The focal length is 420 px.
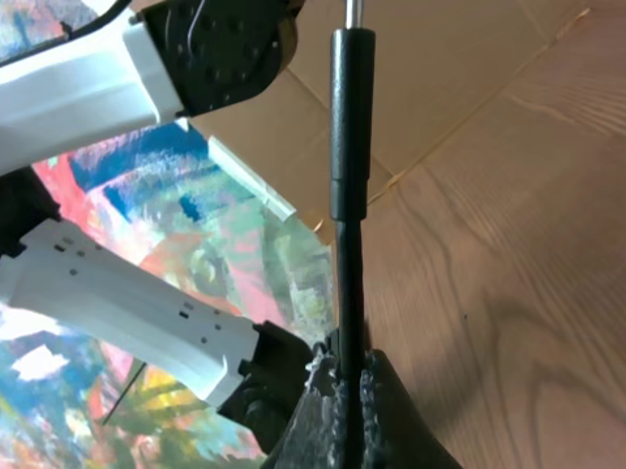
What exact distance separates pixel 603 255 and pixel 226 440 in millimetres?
1088

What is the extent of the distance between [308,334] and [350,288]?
1.004m

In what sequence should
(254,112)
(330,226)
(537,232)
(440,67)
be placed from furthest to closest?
1. (330,226)
2. (254,112)
3. (440,67)
4. (537,232)

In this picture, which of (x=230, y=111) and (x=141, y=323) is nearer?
(x=141, y=323)

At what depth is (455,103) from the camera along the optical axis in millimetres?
786

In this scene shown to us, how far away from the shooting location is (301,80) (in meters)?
0.799

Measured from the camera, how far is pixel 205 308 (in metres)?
0.362

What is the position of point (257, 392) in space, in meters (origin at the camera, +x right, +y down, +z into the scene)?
(-0.044, 0.128, 0.346)

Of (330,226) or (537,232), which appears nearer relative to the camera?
(537,232)

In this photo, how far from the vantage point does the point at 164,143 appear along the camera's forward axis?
88.7cm

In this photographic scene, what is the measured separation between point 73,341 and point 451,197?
3.074ft

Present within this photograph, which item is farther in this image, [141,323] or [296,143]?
[296,143]

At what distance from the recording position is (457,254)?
53.0 centimetres

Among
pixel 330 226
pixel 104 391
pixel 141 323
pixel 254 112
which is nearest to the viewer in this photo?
pixel 141 323

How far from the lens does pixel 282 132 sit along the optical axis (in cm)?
84.8

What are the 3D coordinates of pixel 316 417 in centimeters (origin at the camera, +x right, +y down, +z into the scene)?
(0.1, 2.9, 6.8)

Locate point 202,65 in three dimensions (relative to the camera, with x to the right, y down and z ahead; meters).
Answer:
(-0.056, -0.086, 0.218)

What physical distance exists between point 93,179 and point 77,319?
0.680m

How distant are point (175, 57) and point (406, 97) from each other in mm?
642

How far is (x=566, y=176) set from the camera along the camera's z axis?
0.464 metres

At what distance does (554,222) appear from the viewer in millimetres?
431

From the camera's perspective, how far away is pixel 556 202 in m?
0.450

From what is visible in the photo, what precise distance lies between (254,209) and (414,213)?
38.4 cm
